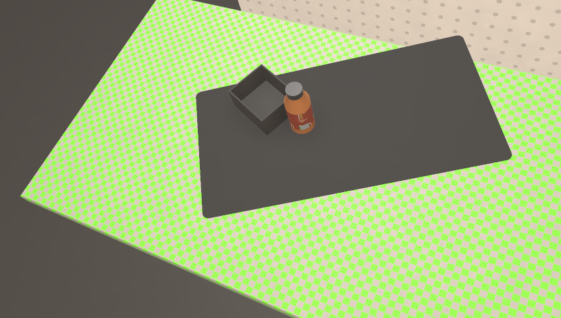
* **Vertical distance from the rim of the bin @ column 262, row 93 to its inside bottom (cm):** 4.7 cm
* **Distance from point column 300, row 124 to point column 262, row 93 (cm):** 13.1 cm
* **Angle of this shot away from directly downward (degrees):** 30 degrees
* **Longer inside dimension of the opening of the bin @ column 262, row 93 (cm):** 9.5 cm
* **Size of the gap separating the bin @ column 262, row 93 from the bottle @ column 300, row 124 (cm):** 0.7 cm
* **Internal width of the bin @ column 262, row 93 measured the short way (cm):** 7.9 cm
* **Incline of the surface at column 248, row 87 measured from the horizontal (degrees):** 90 degrees
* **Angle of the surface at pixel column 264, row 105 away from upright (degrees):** 90 degrees
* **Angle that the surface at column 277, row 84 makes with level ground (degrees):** 89 degrees
